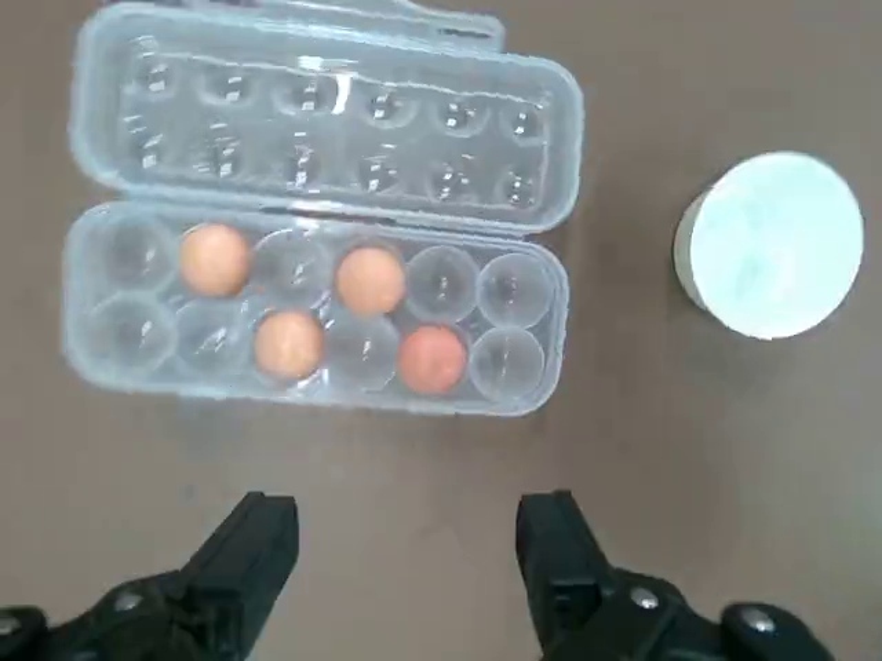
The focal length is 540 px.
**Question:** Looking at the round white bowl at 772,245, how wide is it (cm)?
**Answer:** About 12.1 cm.

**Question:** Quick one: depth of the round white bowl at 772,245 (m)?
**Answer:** That's 0.342 m.

